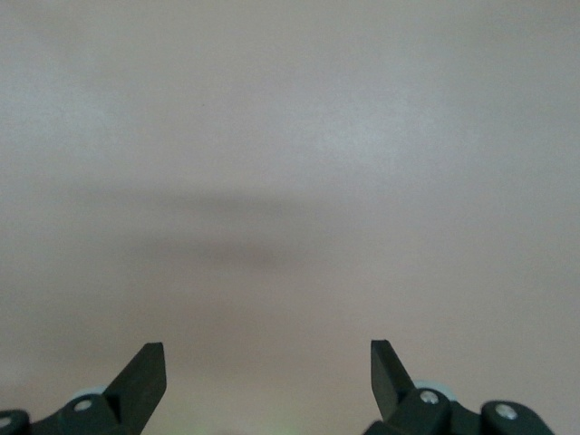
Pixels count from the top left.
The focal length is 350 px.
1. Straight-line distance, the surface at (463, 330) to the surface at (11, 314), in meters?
0.863 meters
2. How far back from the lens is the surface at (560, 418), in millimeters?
660 millimeters
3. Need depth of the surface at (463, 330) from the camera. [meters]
0.642 meters
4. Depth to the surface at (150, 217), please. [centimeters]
63.5 centimeters
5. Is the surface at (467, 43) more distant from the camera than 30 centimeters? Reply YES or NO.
YES
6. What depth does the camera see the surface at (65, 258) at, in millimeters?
654 millimeters
